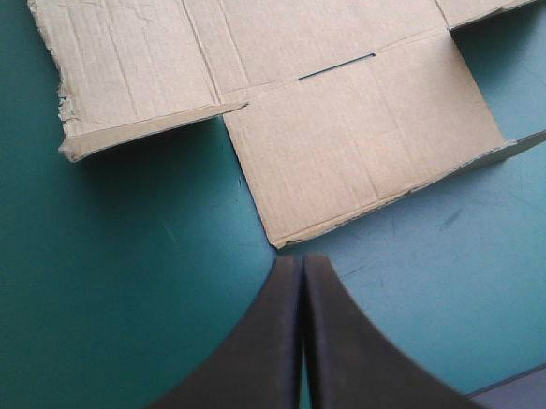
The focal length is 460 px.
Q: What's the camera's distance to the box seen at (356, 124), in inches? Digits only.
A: 12.4
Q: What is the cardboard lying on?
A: The cardboard is lying on a dark blue-green surface.
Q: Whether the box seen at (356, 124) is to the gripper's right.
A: yes
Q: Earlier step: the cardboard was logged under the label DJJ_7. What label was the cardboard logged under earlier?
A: The cardboard was logged under the label DJJ_7.
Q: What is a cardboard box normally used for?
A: Storing, packing or shipping things.
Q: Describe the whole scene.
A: A piece of brown cardboard with creases and flaps, like an opened-out box, lies on a dark blue-green surface. A dark, pointed shape, likely part of the gripper, reaches in from the bottom edge. The surface looks darker on the left and lighter on the right.
